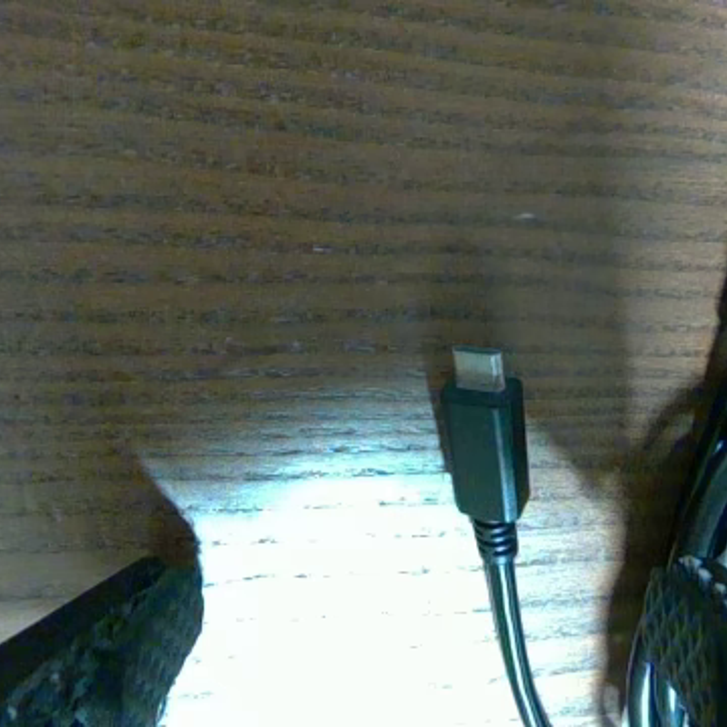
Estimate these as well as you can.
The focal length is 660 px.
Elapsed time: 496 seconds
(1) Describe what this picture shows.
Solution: A black cable with a metal-tipped connector lies on a brown wood-grain surface with a bright patch of light, between two dark textured gripper fingers.
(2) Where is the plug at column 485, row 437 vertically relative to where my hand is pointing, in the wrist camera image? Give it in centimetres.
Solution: up 2.5 cm
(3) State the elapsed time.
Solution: 496 seconds
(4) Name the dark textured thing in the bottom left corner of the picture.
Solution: a gripper finger
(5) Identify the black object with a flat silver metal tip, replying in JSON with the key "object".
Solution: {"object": "USB cable connector"}
